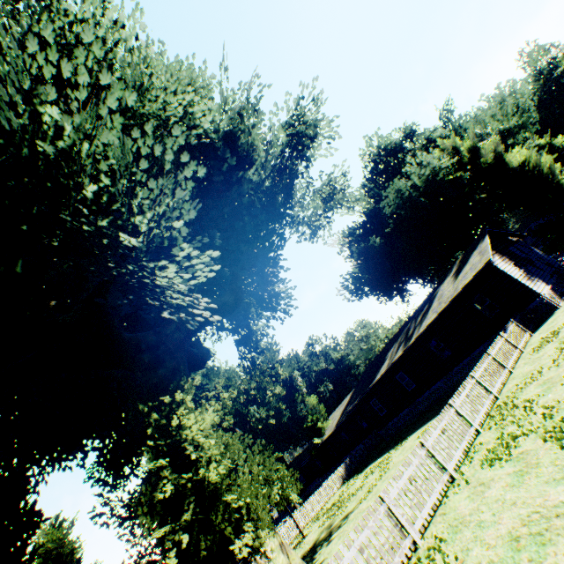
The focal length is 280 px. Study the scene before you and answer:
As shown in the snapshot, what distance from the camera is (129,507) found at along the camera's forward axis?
26.6 feet

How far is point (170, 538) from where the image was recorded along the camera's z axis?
6.97 m

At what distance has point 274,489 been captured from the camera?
21047 mm

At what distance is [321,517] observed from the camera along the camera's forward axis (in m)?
21.8

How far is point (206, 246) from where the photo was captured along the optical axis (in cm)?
2008

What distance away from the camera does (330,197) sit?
82.6ft

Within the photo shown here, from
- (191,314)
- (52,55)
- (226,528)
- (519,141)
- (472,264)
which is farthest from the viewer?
(519,141)

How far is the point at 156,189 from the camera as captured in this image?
34.8 ft

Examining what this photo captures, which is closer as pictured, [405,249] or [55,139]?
[55,139]

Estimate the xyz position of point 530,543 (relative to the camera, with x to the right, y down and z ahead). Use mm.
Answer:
(3935, 4144, 4473)

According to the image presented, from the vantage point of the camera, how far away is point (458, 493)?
7.70 meters

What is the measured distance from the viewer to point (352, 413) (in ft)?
123

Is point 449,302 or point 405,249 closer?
point 449,302

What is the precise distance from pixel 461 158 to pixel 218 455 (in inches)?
1199

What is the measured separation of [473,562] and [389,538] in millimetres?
2431

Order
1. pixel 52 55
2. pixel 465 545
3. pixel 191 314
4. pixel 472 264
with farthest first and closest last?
pixel 472 264 → pixel 191 314 → pixel 52 55 → pixel 465 545

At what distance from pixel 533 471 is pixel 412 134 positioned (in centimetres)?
4293

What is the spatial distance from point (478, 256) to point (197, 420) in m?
20.7

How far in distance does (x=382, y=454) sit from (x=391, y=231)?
23.6 m

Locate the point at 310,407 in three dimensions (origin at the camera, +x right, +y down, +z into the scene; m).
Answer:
(4.76, 20.86, 46.84)

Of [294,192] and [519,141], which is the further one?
[519,141]

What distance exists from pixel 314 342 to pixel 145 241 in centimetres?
5292

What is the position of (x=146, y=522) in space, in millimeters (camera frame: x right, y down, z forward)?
(-3176, 5638, 6621)
